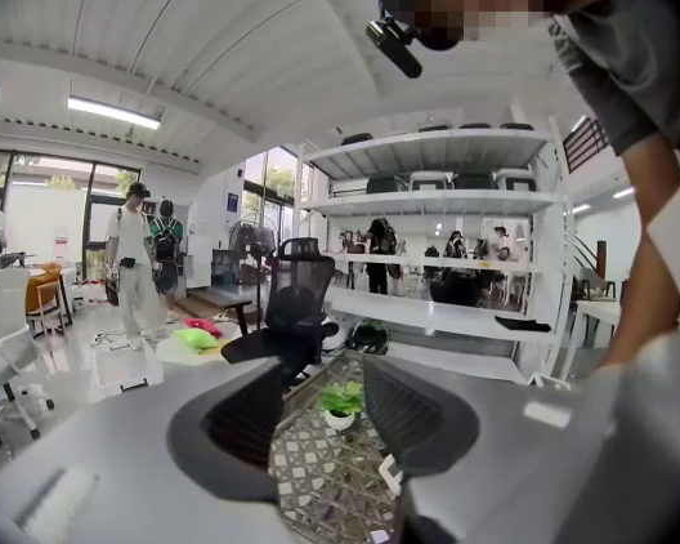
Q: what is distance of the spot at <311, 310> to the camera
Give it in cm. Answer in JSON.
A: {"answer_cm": 127}
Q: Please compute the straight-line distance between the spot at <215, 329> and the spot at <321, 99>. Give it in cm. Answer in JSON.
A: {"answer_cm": 280}
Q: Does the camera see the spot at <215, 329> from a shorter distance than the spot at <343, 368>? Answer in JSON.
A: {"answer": false}
